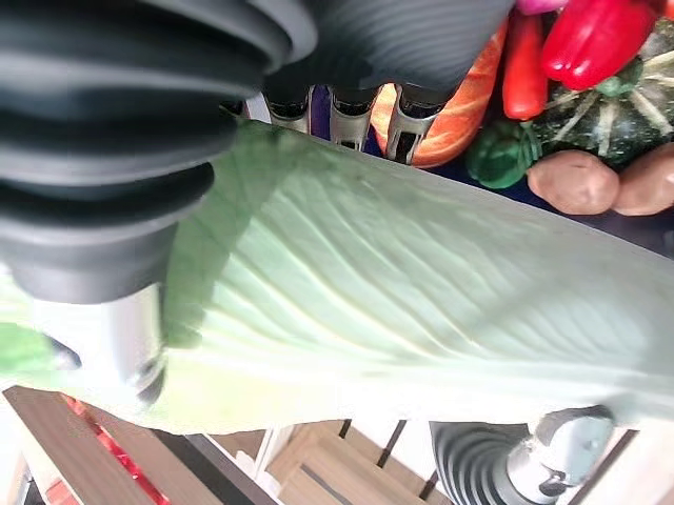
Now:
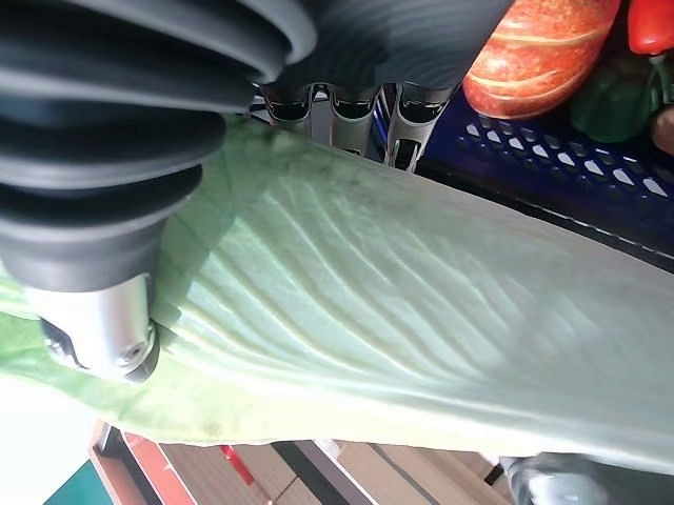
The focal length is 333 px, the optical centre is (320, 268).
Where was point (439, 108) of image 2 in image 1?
on the gripper
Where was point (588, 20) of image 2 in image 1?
[470, 93]
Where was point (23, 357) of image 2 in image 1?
out of view
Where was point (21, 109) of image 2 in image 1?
on the gripper
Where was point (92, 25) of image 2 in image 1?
on the gripper
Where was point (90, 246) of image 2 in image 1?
on the gripper
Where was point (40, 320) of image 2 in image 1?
on the gripper
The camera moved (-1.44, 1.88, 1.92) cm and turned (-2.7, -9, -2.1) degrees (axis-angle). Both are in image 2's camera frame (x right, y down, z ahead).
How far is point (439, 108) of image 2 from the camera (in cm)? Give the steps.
Same point in image 1: it moves with the camera, so can't triangulate
Depth by eye ≈ 11.4 cm
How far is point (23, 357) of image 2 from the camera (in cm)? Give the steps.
Same point in image 1: out of view, so can't triangulate
Depth by eye ≈ 11.2 cm
